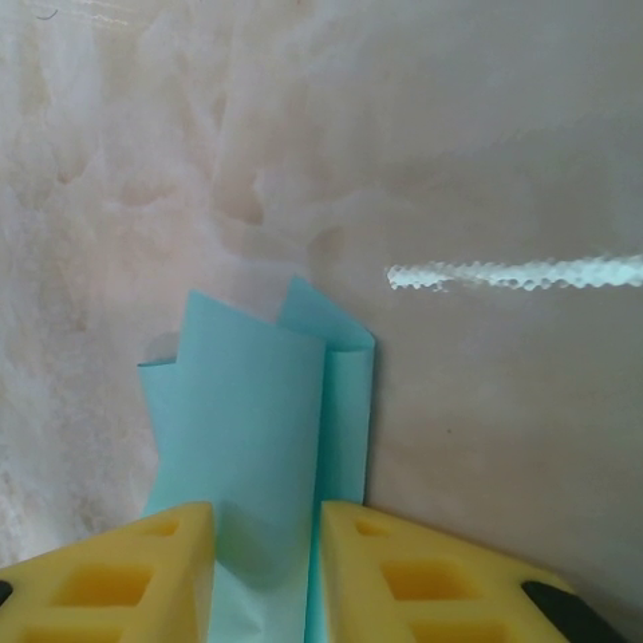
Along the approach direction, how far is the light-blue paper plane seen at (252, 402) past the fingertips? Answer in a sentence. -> The gripper's remaining advance to be level with the light-blue paper plane seen at (252, 402) is 0.5 cm.
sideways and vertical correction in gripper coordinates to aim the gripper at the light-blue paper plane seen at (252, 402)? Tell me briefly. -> You'd move 0.3 cm to the left and 2.3 cm up.
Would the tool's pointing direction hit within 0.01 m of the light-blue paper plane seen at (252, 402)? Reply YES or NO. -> NO
